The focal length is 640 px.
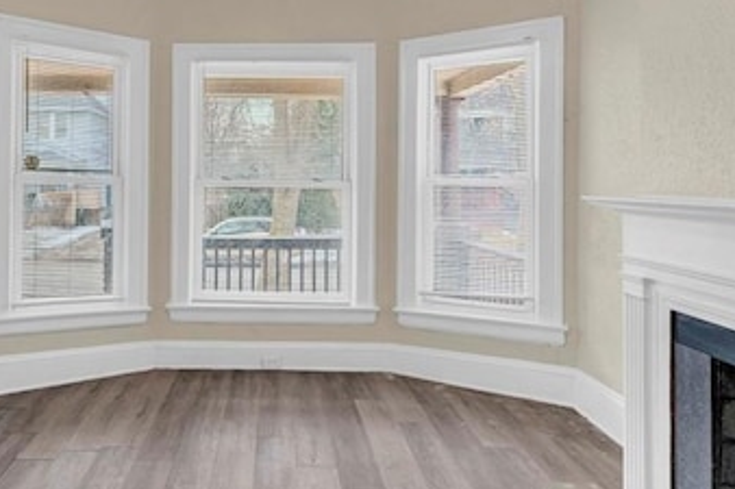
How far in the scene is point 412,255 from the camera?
403cm

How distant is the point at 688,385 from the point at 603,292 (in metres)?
1.26

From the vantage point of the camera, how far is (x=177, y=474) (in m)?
2.67

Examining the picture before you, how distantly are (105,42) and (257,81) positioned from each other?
963mm

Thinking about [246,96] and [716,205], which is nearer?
[716,205]

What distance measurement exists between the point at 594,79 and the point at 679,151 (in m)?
1.29

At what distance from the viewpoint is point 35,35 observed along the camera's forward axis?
3326 millimetres

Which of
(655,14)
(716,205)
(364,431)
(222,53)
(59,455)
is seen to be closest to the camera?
(716,205)

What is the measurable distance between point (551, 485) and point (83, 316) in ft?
8.47

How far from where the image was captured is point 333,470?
2.82 metres

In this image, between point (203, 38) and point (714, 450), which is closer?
point (714, 450)

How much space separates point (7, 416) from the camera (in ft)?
10.3

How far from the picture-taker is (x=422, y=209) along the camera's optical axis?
400cm

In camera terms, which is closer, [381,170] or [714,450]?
[714,450]

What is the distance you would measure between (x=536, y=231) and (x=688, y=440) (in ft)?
5.52

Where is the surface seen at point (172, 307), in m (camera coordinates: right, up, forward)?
(-1.23, -0.39, 3.97)

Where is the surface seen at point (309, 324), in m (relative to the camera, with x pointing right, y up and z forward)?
(-0.38, -0.49, 4.12)

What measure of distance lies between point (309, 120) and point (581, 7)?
5.41 feet

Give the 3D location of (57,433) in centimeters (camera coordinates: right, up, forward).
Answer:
(-147, -89, 298)

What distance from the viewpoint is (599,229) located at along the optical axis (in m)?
3.45

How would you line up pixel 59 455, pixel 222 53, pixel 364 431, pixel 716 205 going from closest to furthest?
pixel 716 205
pixel 59 455
pixel 364 431
pixel 222 53

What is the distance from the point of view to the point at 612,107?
10.7ft

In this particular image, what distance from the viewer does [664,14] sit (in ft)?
7.44
